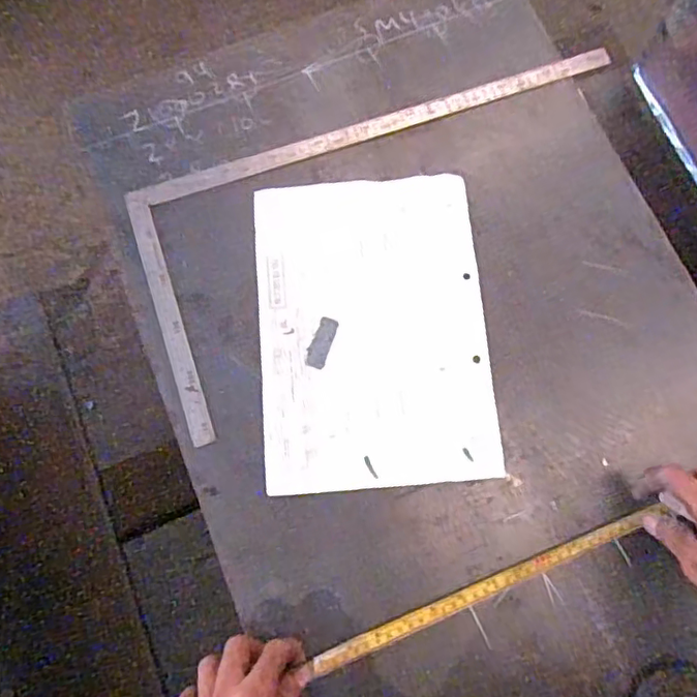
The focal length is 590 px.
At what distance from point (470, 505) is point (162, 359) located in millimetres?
305

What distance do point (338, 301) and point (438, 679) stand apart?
1.085 ft

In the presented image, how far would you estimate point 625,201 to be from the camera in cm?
57.3

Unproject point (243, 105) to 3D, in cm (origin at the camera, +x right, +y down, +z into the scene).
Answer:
(-10.7, -24.7, 60.0)

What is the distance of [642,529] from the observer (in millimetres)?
495

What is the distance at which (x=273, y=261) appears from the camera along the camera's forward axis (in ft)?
1.822

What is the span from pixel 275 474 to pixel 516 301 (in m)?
0.270

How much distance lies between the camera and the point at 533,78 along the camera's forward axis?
1.979 ft

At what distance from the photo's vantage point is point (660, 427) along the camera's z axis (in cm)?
52.6

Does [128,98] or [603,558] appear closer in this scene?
[603,558]

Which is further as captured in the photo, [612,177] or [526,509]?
[612,177]

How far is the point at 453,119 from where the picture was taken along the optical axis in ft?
1.970

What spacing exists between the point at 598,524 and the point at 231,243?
0.421m

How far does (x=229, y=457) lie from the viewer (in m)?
0.511

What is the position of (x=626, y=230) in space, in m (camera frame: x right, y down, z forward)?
(0.265, -0.113, 0.563)

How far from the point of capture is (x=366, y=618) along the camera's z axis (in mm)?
486

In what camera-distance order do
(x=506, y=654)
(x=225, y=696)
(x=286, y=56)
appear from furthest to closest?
(x=286, y=56), (x=506, y=654), (x=225, y=696)

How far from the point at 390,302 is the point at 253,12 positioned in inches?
13.39

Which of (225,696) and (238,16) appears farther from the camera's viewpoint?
(238,16)

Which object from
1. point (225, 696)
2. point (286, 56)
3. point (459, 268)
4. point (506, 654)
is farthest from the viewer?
point (286, 56)

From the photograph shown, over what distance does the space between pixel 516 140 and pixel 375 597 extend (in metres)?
0.456

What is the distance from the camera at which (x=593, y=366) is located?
0.542 metres

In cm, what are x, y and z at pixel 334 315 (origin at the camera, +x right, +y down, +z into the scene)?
(-1.3, -3.0, 54.8)
